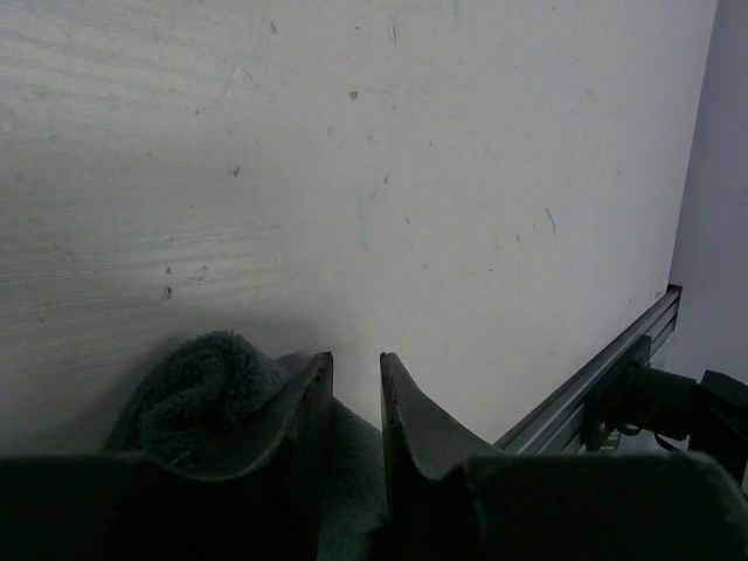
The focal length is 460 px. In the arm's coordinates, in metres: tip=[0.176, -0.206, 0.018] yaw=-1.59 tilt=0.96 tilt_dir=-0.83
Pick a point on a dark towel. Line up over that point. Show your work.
Dark towel: pixel (216, 380)
Spot straight below the gripper: (327, 347)
Gap right in the picture ≈ -0.047 m
Gap up in the picture ≈ 0.008 m, ignoring height (the point only appears below the landing spot because of the viewpoint)
Picture right, in the arm's axes = (cos(yaw), sin(yaw)) = (cos(-1.59), sin(-1.59)) = (-0.019, -1.000)
Picture up, in the arm's axes = (-sin(yaw), cos(yaw)) = (1.000, -0.019)
Move = gap right × picture right + gap up × picture up = -0.047 × (-0.019, -1.000) + 0.008 × (1.000, -0.019) = (0.009, 0.047) m
Target = tip + move = (0.176, -0.206) + (0.009, 0.047) = (0.185, -0.159) m
Distance to move = √(0.009² + 0.047²) = 0.048 m
Lined up already (within 0.02 m)? 0.048 ≥ 0.02, so no
